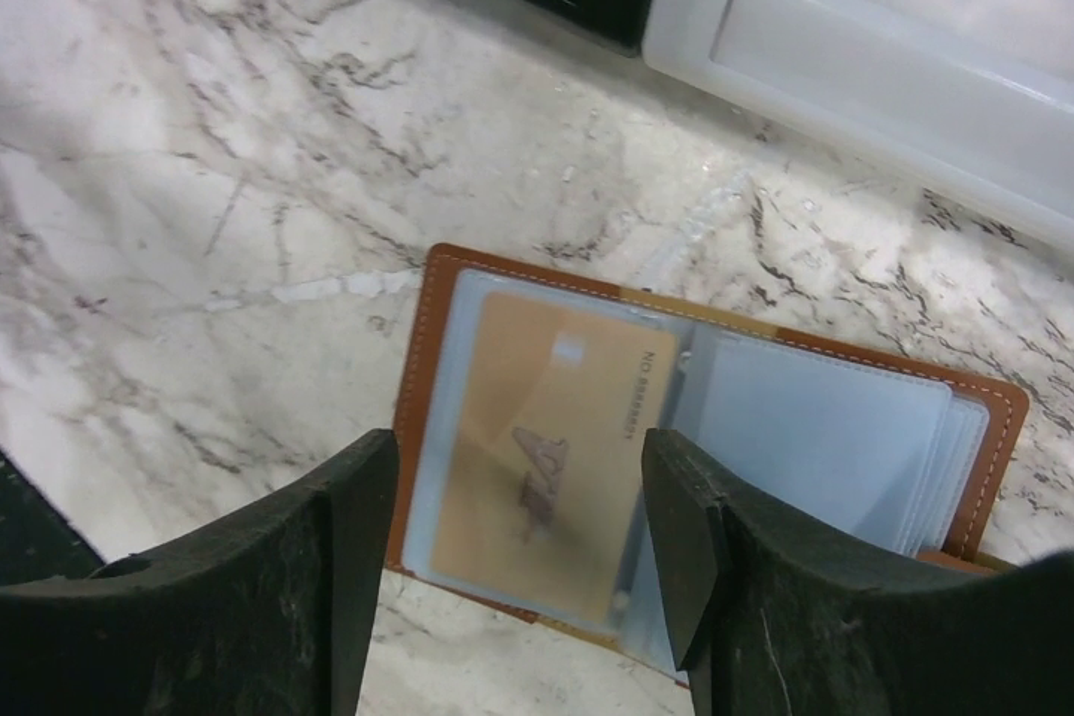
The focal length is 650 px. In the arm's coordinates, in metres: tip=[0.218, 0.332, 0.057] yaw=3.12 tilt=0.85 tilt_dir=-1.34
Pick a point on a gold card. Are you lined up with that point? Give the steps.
Gold card: pixel (548, 433)
Spot straight below the gripper: (555, 422)
Error right in the image: about -0.002 m
Error up in the image: about -0.003 m
Image right, in the arm's axes = (cos(yaw), sin(yaw)) = (cos(3.12), sin(3.12)) = (-1.000, 0.022)
Image up, in the arm's axes = (-sin(yaw), cos(yaw)) = (-0.022, -1.000)
Move = error right * image right + error up * image up = -0.002 * (-1.000, 0.022) + (-0.003) * (-0.022, -1.000) = (0.002, 0.003) m
Goal = tip + move = (0.218, 0.332) + (0.002, 0.003) = (0.220, 0.335) m
Length of the move = sqrt(0.002^2 + 0.003^2) = 0.004 m
Lined up (within 0.02 m)? 0.004 < 0.02, so yes
